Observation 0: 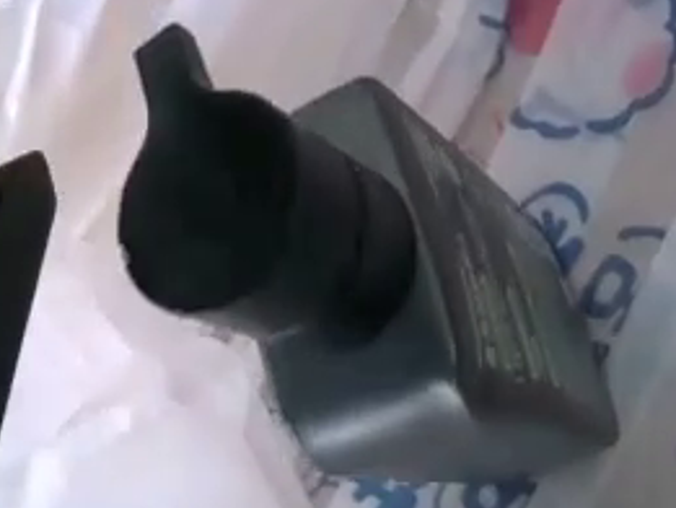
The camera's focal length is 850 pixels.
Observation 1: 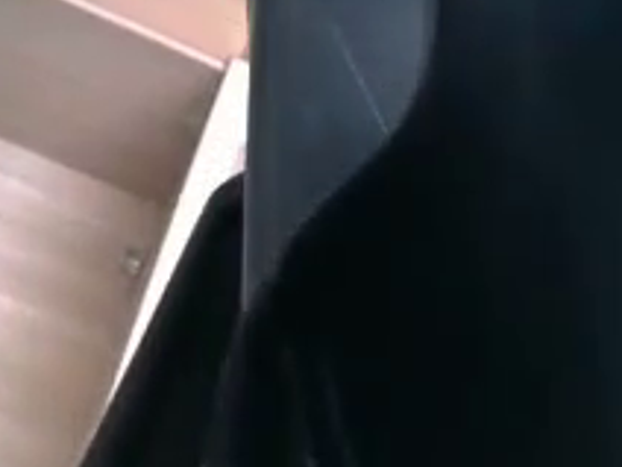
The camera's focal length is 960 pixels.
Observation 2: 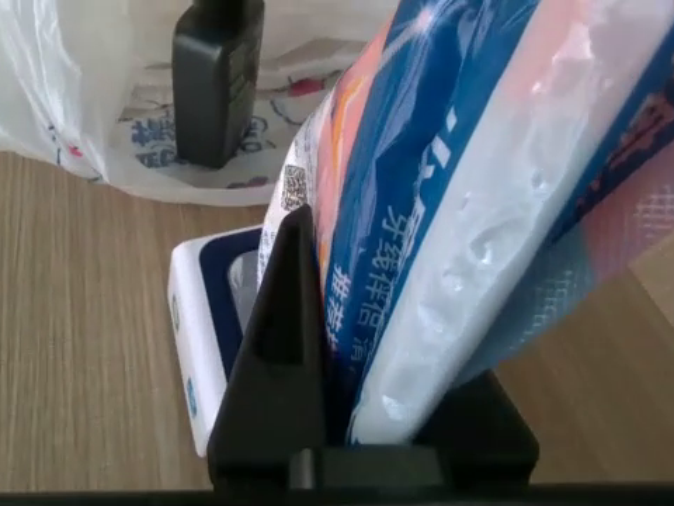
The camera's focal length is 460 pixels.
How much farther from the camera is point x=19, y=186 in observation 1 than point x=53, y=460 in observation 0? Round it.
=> 0.60 m
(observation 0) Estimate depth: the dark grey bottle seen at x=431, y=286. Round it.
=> ~0.13 m
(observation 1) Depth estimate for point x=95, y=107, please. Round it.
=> ~0.79 m
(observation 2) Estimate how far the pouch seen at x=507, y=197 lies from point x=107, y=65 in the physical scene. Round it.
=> ~0.28 m
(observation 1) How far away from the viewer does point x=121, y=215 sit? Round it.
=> ~0.80 m
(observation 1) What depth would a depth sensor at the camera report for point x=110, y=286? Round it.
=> ~0.73 m
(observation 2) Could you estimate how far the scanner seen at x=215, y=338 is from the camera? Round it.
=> ~0.21 m
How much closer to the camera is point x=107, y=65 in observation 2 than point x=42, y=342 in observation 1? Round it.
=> 0.40 m
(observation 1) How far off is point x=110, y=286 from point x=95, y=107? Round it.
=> ~0.16 m
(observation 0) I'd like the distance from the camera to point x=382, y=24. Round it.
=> ~0.26 m
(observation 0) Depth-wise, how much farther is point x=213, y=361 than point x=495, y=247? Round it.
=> ~0.06 m
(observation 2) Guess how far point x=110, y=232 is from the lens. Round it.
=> ~0.28 m
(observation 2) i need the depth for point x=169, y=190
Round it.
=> ~0.26 m
